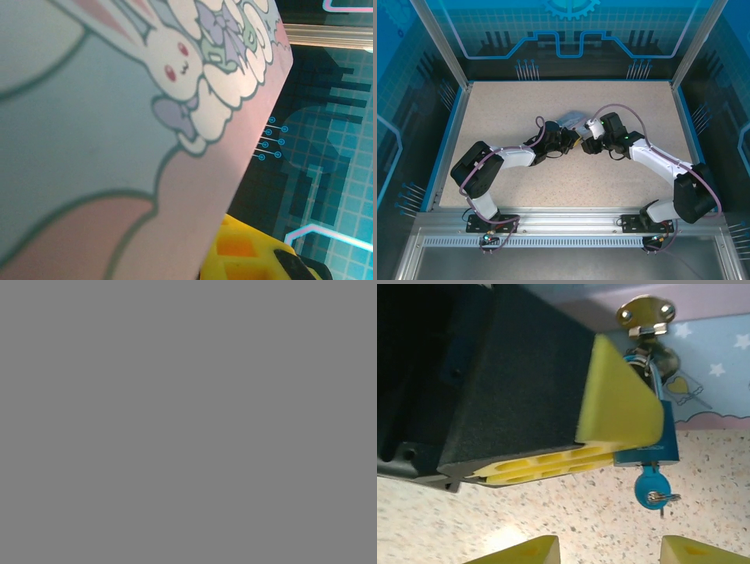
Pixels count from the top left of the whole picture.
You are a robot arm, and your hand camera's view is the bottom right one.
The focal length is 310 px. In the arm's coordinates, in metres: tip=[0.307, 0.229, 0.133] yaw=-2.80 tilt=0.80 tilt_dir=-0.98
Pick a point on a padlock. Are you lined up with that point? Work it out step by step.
Padlock: at (662, 436)
Where the gripper would land, going straight down: (654, 541)
Gap right in the image ≈ 0.017 m
Gap up in the image ≈ 0.040 m
Image right, in the arm's axes = (cos(yaw), sin(yaw)) = (cos(-2.80), sin(-2.80)) = (-0.942, -0.335)
Image up, in the arm's axes = (-sin(yaw), cos(yaw)) = (0.335, -0.942)
Move = gap right · image right + gap up · image up = 0.017 · (-0.942, -0.335) + 0.040 · (0.335, -0.942) = (-0.003, -0.043) m
Target = tip + move = (0.307, 0.229) + (-0.003, -0.043) = (0.304, 0.186) m
Length of the move = √((-0.003)² + (-0.043)²) = 0.043 m
Lined up (within 0.02 m)? 0.043 ≥ 0.02, so no
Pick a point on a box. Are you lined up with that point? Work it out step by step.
Box: at (745, 340)
Where the gripper would land, going straight down: (654, 541)
Gap right in the image ≈ 0.053 m
Gap up in the image ≈ 0.081 m
Image right, in the arm's axes = (cos(yaw), sin(yaw)) = (cos(-2.80), sin(-2.80)) = (-0.942, -0.335)
Image up, in the arm's axes = (-sin(yaw), cos(yaw)) = (0.335, -0.942)
Move = gap right · image right + gap up · image up = 0.053 · (-0.942, -0.335) + 0.081 · (0.335, -0.942) = (-0.023, -0.094) m
Target = tip + move = (0.307, 0.229) + (-0.023, -0.094) = (0.284, 0.135) m
Length of the move = √((-0.023)² + (-0.094)²) = 0.097 m
Lined up (within 0.02 m)? 0.097 ≥ 0.02, so no
